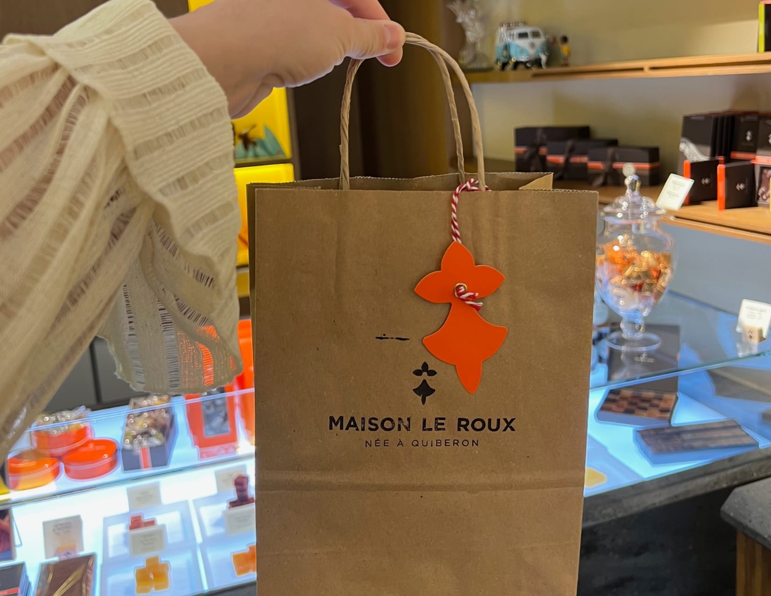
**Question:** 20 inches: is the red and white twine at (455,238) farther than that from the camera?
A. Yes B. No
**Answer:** A. Yes

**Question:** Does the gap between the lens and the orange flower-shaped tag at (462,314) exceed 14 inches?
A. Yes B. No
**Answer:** A. Yes

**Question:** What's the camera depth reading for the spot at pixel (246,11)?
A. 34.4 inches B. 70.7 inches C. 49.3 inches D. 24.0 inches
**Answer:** D. 24.0 inches

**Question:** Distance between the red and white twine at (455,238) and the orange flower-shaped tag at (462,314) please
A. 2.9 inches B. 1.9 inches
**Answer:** B. 1.9 inches

